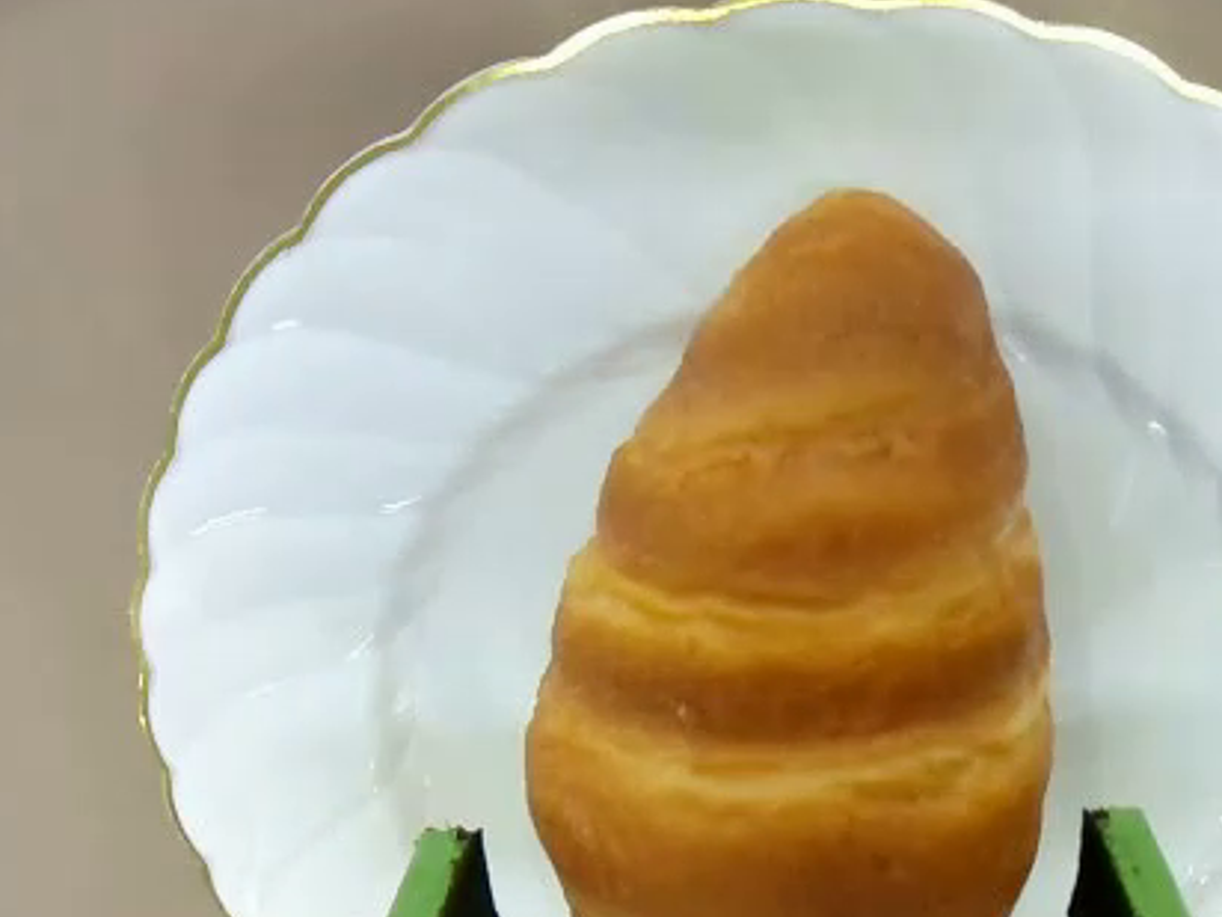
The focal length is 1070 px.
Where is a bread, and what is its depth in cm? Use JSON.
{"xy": [796, 654], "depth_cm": 11.5}
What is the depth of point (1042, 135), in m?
0.12
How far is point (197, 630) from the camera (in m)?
0.15
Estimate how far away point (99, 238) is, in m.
0.14
